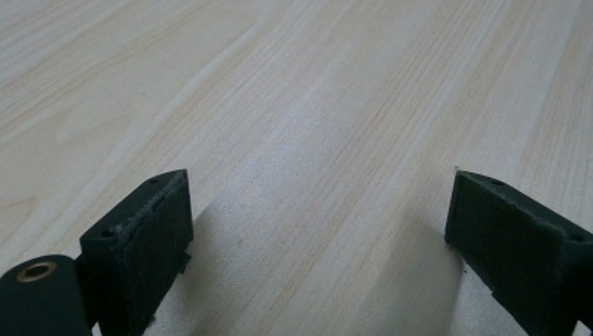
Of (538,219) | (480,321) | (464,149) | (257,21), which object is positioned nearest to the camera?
(538,219)

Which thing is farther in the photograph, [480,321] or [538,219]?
[480,321]

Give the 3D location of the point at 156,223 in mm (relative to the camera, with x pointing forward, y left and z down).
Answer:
(70, 31, 12)

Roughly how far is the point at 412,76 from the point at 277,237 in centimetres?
8.8

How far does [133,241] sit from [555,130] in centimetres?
14.8

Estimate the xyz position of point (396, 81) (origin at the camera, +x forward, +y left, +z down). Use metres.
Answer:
(0.134, -0.041, -0.036)

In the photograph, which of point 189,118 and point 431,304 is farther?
point 189,118

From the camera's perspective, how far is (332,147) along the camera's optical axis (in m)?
0.12

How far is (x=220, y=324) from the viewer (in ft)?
0.30

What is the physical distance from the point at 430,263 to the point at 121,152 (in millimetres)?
112

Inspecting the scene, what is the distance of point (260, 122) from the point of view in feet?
0.40

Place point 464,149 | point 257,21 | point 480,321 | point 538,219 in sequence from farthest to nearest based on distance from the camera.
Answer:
point 257,21 > point 464,149 > point 480,321 > point 538,219

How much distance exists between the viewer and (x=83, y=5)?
0.507 feet

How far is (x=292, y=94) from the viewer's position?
130 millimetres

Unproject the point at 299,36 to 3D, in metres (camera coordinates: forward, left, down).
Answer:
(0.146, -0.001, -0.060)

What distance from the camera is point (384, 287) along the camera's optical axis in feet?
0.32

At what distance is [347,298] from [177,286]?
0.165 feet

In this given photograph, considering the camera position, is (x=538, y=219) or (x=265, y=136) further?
(x=265, y=136)

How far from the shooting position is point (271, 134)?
0.396 feet

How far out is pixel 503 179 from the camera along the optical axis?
0.11 metres

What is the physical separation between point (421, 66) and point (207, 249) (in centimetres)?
11.3

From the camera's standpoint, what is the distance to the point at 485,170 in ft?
0.38

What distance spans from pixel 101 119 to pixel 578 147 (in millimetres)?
181
